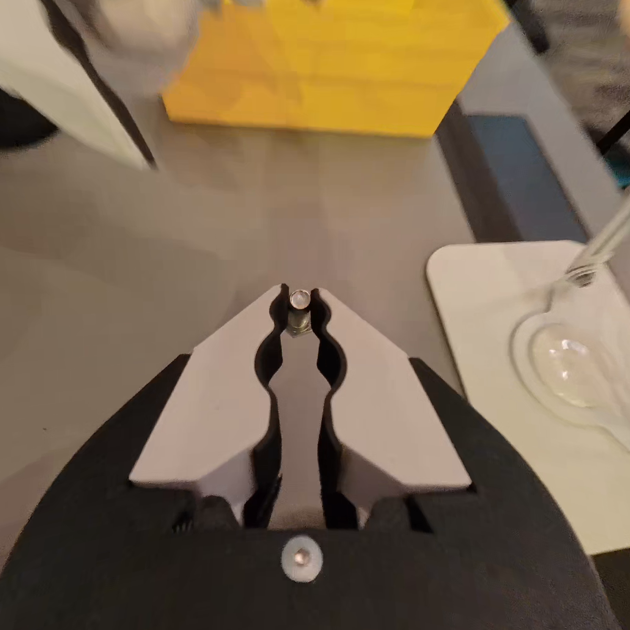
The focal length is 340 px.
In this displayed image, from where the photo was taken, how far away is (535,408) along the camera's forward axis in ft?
0.800

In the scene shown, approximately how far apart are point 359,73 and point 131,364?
0.972ft

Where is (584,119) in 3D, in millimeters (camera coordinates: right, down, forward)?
(1312, -946, 1754)

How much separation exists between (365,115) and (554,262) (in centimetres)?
21.9

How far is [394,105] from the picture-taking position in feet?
1.083

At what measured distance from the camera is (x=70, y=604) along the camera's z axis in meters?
0.042

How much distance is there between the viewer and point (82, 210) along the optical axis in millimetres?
270

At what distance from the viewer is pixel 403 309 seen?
0.271 m

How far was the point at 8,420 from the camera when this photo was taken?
0.643 ft

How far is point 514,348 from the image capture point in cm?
25.9

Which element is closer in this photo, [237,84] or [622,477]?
[622,477]

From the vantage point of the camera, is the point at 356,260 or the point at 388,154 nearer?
the point at 356,260

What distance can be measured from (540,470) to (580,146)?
36.4cm

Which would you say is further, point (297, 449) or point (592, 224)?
point (592, 224)

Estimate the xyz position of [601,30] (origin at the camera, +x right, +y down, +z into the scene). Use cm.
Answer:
(172.0, -170.9, 219.1)

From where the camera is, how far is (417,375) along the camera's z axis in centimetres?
8.9

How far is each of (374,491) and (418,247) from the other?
262mm

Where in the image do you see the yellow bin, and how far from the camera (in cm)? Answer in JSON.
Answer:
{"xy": [334, 59], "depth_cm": 28.6}
